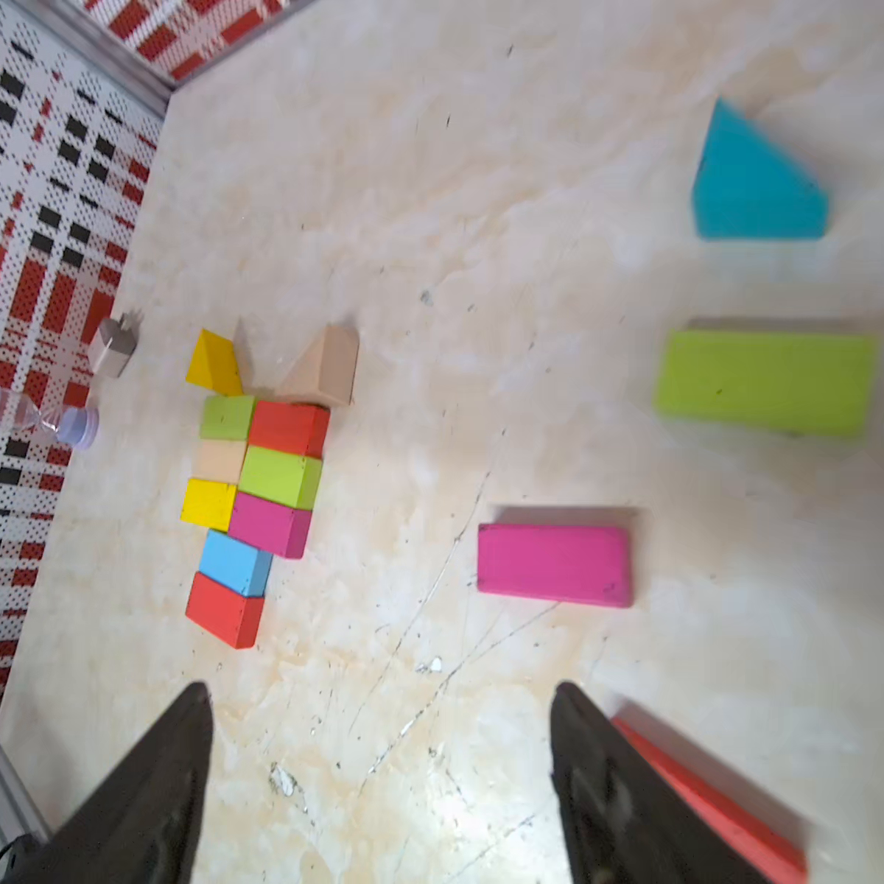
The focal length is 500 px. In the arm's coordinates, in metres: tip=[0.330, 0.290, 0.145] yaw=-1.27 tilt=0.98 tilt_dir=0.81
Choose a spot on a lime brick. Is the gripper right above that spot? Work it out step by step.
Lime brick: pixel (767, 381)
Going straight down, the gripper lands at: (579, 672)
Error right in the picture ≈ 0.080 m
Error up in the picture ≈ 0.090 m
Picture right, in the arm's axes = (cos(yaw), sin(yaw)) = (cos(-1.27), sin(-1.27)) = (0.296, -0.955)
Picture up, in the arm's axes = (-sin(yaw), cos(yaw)) = (0.955, 0.296)
Move = error right × picture right + error up × picture up = 0.080 × (0.296, -0.955) + 0.090 × (0.955, 0.296) = (0.110, -0.050) m
Goal = tip + move = (0.330, 0.290) + (0.110, -0.050) = (0.440, 0.240) m
Distance to move = √(0.110² + (-0.050)²) = 0.121 m
Lined up (within 0.02 m)? 0.121 ≥ 0.02, so no
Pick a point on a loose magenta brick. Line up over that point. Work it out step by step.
Loose magenta brick: pixel (553, 564)
Going straight down, the gripper lands at: (579, 672)
Error right in the picture ≈ -0.001 m
Error up in the picture ≈ 0.038 m
Picture right, in the arm's axes = (cos(yaw), sin(yaw)) = (cos(-1.27), sin(-1.27)) = (0.296, -0.955)
Picture up, in the arm's axes = (-sin(yaw), cos(yaw)) = (0.955, 0.296)
Move = error right × picture right + error up × picture up = -0.001 × (0.296, -0.955) + 0.038 × (0.955, 0.296) = (0.036, 0.012) m
Goal = tip + move = (0.330, 0.290) + (0.036, 0.012) = (0.366, 0.302) m
Distance to move = √(0.036² + 0.012²) = 0.038 m
Lined up before moving (within 0.02 m)? 0.038 ≥ 0.02, so no
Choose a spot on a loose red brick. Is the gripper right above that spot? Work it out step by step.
Loose red brick: pixel (718, 796)
Going straight down, the gripper lands at: (579, 672)
Error right in the picture ≈ 0.041 m
Error up in the picture ≈ -0.034 m
Picture right, in the arm's axes = (cos(yaw), sin(yaw)) = (cos(-1.27), sin(-1.27)) = (0.296, -0.955)
Picture up, in the arm's axes = (-sin(yaw), cos(yaw)) = (0.955, 0.296)
Move = error right × picture right + error up × picture up = 0.041 × (0.296, -0.955) + (-0.034) × (0.955, 0.296) = (-0.020, -0.049) m
Goal = tip + move = (0.330, 0.290) + (-0.020, -0.049) = (0.310, 0.241) m
Distance to move = √((-0.020)² + (-0.049)²) = 0.053 m
Lined up (within 0.02 m)? 0.053 ≥ 0.02, so no
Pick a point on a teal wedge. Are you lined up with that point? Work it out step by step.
Teal wedge: pixel (751, 184)
Going straight down, the gripper lands at: (579, 672)
Error right in the picture ≈ 0.088 m
Error up in the picture ≈ 0.153 m
Picture right, in the arm's axes = (cos(yaw), sin(yaw)) = (cos(-1.27), sin(-1.27)) = (0.296, -0.955)
Picture up, in the arm's axes = (-sin(yaw), cos(yaw)) = (0.955, 0.296)
Move = error right × picture right + error up × picture up = 0.088 × (0.296, -0.955) + 0.153 × (0.955, 0.296) = (0.172, -0.039) m
Goal = tip + move = (0.330, 0.290) + (0.172, -0.039) = (0.502, 0.251) m
Distance to move = √(0.172² + (-0.039)²) = 0.176 m
Lined up (within 0.02 m)? 0.176 ≥ 0.02, so no
